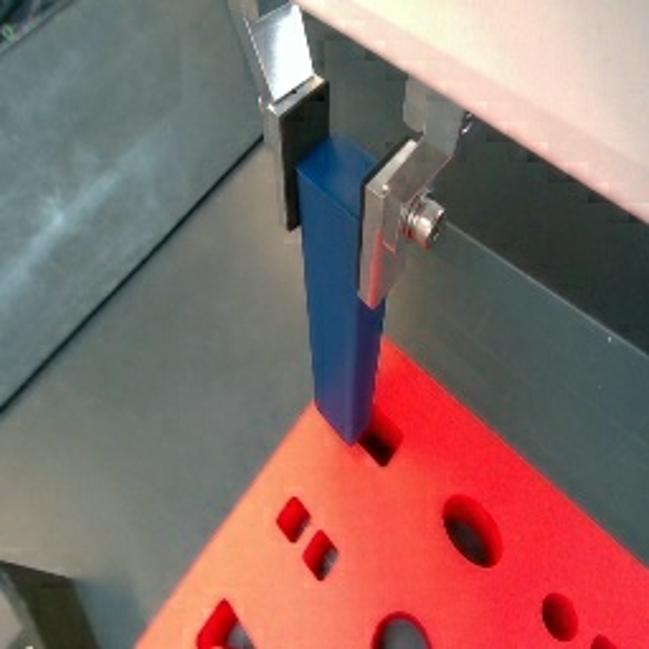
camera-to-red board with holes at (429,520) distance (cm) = 24.4
